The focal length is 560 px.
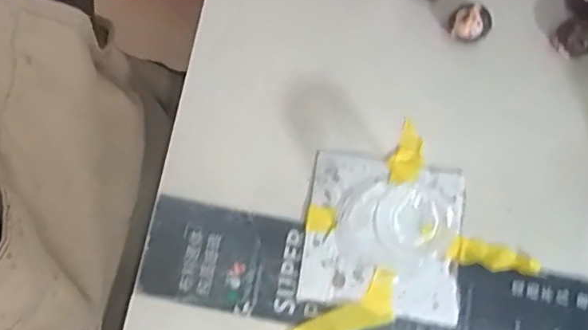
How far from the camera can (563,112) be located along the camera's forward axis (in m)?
0.356

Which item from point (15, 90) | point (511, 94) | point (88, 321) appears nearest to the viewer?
point (15, 90)

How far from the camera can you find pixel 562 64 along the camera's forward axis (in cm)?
37.3

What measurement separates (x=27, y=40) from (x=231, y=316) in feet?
0.605

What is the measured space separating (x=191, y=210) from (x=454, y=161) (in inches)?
6.45

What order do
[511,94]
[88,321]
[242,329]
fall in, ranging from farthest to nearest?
[511,94] > [242,329] > [88,321]

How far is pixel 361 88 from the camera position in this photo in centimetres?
35.8

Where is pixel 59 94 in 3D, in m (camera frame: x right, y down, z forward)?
(-0.108, -0.032, 0.252)

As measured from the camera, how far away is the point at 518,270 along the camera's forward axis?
341mm

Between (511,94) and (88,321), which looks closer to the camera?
(88,321)

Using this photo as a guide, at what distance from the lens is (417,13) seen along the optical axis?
14.79 inches

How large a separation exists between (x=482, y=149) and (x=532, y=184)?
3.6 centimetres

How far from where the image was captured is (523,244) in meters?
0.344

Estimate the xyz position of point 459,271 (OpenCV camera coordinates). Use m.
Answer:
(0.098, 0.063, 0.340)

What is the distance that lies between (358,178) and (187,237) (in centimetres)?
10.9

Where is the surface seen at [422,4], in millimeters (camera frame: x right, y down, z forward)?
(86, -108, 377)

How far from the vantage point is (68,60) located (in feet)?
0.839

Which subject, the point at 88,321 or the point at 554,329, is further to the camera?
the point at 554,329

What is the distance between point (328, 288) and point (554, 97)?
0.610 feet

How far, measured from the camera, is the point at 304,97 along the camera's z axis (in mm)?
360

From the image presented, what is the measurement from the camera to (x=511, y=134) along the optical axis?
1.141 ft
